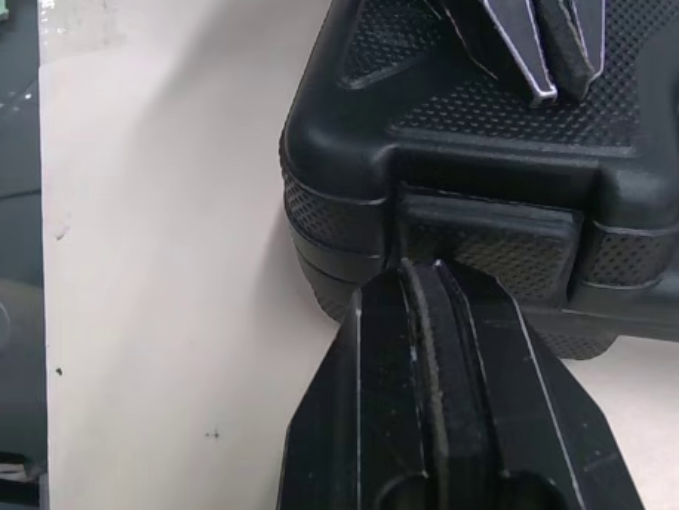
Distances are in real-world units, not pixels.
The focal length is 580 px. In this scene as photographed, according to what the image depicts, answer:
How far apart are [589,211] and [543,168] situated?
10mm

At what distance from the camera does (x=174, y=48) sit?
0.21 metres

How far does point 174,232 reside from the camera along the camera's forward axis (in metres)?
0.16

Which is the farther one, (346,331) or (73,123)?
(73,123)

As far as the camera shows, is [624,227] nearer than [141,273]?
Yes

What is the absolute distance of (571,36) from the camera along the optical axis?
0.09 meters

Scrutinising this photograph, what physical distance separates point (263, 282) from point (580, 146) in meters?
0.09

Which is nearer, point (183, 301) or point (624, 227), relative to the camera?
point (624, 227)

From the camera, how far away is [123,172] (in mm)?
173

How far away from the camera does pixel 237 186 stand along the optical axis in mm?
166

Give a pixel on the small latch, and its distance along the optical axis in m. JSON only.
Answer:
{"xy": [489, 224], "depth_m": 0.090}

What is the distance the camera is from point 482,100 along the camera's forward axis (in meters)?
0.09

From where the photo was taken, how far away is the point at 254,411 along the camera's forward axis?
0.420 feet

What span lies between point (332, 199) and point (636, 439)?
0.260ft

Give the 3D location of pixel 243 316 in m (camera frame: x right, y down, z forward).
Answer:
(-0.023, 0.014, 0.141)

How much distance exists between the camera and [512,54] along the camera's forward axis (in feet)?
0.30

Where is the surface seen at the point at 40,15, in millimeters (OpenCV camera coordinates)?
(-114, -91, 224)
